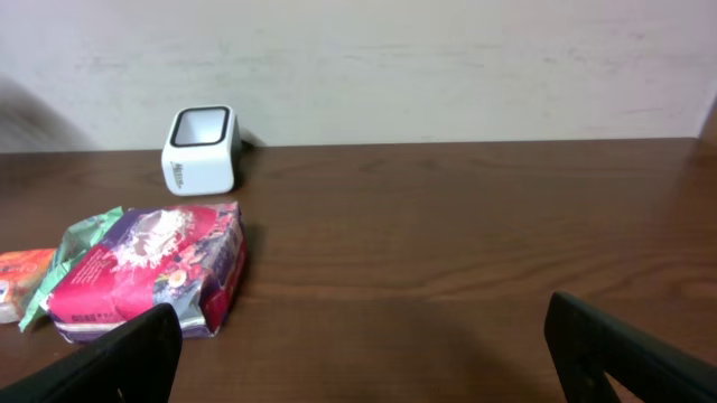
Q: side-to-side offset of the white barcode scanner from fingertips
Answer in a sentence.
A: The left/right gap between the gripper fingers and the white barcode scanner measures 0.196 m to the left.
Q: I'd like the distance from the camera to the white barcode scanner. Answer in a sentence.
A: The camera sees the white barcode scanner at a depth of 0.462 m.
